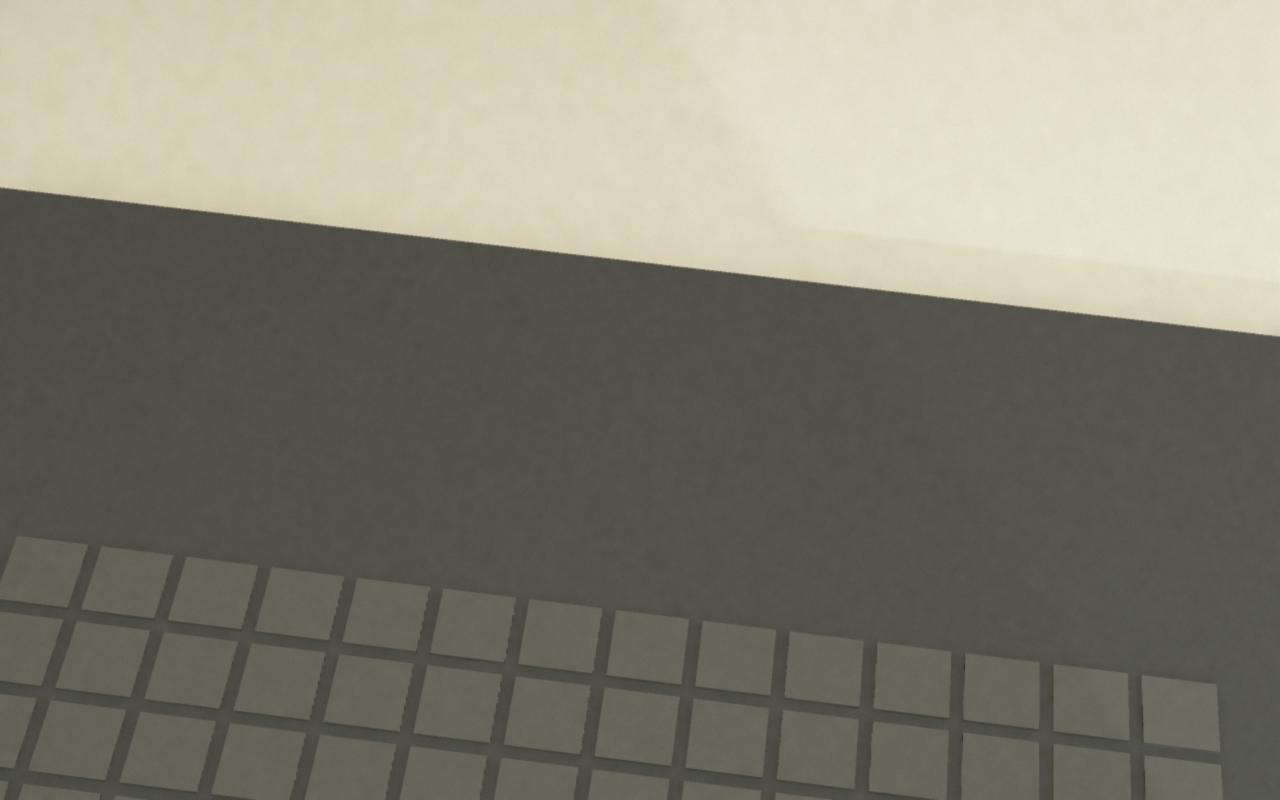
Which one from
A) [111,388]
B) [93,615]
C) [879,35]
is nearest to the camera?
[93,615]

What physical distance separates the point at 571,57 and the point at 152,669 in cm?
21.5

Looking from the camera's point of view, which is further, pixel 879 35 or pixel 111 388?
pixel 879 35

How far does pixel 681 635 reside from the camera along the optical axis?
428 mm

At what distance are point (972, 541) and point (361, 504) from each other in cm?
13.8

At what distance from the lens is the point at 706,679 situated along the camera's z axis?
42.2 centimetres

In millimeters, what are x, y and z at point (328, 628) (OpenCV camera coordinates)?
(-67, 49, 426)

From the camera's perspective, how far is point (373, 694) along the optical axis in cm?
41.7

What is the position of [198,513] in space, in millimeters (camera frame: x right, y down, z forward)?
(-99, 25, 443)

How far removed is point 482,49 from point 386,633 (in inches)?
7.54

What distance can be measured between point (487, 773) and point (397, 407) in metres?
0.095

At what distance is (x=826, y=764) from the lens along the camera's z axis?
1.351 feet

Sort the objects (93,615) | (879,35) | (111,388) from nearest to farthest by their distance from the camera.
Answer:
1. (93,615)
2. (111,388)
3. (879,35)

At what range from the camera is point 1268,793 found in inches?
16.24

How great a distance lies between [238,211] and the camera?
1.676 ft

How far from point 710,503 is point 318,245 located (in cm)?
12.0

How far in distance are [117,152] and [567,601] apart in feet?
0.608

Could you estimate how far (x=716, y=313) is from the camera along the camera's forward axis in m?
0.482

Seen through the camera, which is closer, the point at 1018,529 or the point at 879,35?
the point at 1018,529

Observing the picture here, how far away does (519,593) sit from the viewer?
0.434 meters

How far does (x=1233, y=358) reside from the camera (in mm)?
479

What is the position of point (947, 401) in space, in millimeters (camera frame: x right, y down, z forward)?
(73, 0, 469)
